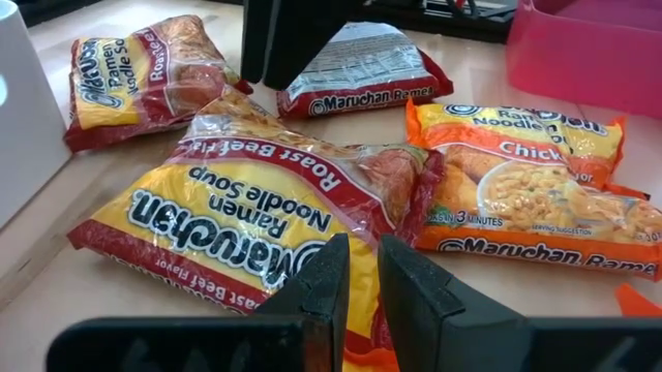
<question>Please tell me the depth of the spot at (531, 239) as seen from the camera. Use inches.</question>
<answer>Around 6 inches</answer>
<question>Give me the direct distance from the spot at (531, 239) to the spot at (151, 242). Use inches.</question>
<answer>Around 7 inches</answer>
<question>Say the depth of the red-and-yellow roast beef packet at (238, 216). Use inches.</question>
<answer>Around 6 inches</answer>
